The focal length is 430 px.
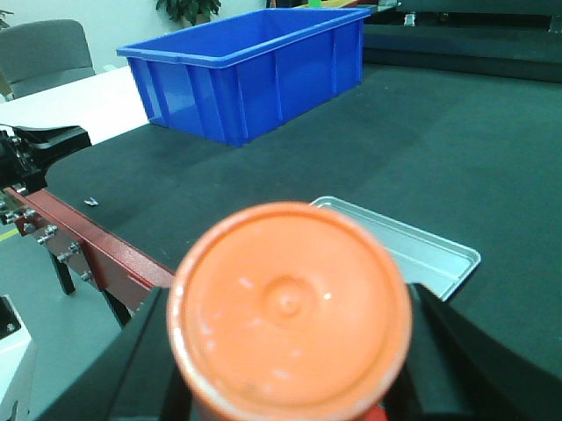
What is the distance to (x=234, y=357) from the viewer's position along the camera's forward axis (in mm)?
83

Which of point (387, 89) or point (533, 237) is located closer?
point (533, 237)

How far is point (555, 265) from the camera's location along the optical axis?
48.7cm

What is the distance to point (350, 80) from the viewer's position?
1054 millimetres

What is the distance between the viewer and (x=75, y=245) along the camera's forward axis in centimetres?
63.6

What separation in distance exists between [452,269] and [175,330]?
1.544 ft

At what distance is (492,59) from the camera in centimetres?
102.1

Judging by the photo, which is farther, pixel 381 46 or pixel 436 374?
pixel 381 46

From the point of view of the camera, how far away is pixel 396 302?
0.287 ft

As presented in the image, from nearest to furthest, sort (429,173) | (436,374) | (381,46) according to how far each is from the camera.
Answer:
(436,374)
(429,173)
(381,46)

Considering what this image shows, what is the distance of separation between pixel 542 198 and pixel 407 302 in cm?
60.6

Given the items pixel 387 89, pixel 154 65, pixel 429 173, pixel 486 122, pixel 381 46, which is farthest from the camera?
pixel 381 46

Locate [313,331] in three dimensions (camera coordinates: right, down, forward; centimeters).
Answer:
(0.7, 2.7, 8.7)

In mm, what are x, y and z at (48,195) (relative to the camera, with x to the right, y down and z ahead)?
(-408, -1, 763)

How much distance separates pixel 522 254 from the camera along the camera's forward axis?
0.508m

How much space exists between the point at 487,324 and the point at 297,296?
0.409 meters

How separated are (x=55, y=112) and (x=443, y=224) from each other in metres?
1.083

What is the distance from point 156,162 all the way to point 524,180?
2.081ft

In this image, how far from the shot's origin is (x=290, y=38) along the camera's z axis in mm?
846

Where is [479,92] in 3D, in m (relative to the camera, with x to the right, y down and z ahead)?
(0.434, -0.225, 0.946)

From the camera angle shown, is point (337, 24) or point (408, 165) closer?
point (408, 165)

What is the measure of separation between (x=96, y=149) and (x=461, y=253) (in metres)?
0.763

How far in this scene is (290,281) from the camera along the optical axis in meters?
0.093
